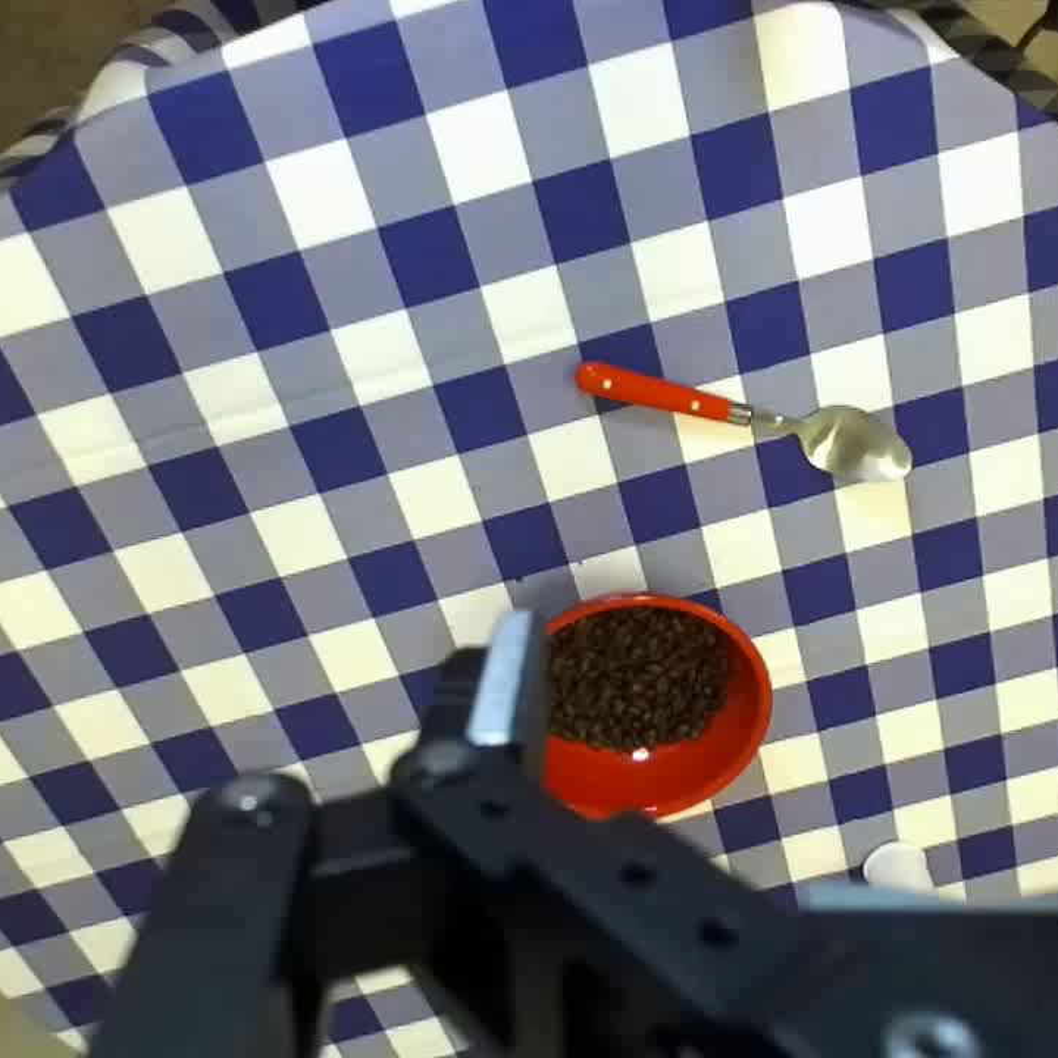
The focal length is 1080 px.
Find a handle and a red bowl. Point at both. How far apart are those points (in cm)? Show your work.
Handle: at (604, 379), depth ≈ 57.6 cm
Red bowl: at (604, 783), depth ≈ 67.8 cm
Difference across the image ≈ 24.0 cm
Depth difference = 67.8 − 57.6 = 10.2 cm
Straight-line distance = √(difference across the image² + depth difference²) = √(24.0² + 10.2²) = 26.1 cm
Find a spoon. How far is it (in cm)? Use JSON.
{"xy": [851, 443], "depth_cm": 60.9}
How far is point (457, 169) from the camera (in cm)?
53.1
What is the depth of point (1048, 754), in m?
0.74
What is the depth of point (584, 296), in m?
0.56
